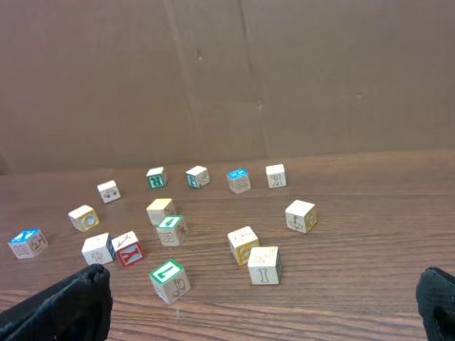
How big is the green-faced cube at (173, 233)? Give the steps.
Actual size: about 4.4 cm
Endpoints: (167, 216), (178, 245)
Size in the image = sqrt((178 - 167)^2 + (245 - 216)^2) = 31 px
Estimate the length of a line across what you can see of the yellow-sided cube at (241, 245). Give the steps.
Actual size: about 3.2 cm
Endpoints: (232, 250), (257, 238)
Size in the image = sqrt((257 - 232)^2 + (250 - 238)^2) = 28 px
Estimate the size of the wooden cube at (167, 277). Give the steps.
Actual size: about 4.0 cm
Endpoints: (160, 266), (181, 296)
Size in the image = sqrt((181 - 160)^2 + (296 - 266)^2) = 37 px
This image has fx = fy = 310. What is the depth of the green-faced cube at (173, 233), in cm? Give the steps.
Depth = focal length * actual size / size in the image = 310 * 4.4 / 31 = 44.0 cm
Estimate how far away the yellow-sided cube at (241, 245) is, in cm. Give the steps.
Depth = focal length * actual size / size in the image = 310 * 3.2 / 28 = 35.4 cm
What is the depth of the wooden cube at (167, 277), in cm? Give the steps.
Depth = focal length * actual size / size in the image = 310 * 4.0 / 37 = 33.5 cm
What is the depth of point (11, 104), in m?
0.766
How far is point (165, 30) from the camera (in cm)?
58.9
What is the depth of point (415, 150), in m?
0.585
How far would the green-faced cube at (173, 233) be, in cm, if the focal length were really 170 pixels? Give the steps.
Depth = focal length * actual size / size in the image = 170 * 4.4 / 31 = 24.1 cm
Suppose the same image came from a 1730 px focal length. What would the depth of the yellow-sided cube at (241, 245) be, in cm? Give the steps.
Depth = focal length * actual size / size in the image = 1730 * 3.2 / 28 = 197.7 cm
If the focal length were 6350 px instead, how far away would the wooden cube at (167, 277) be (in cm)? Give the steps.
Depth = focal length * actual size / size in the image = 6350 * 4.0 / 37 = 686.5 cm
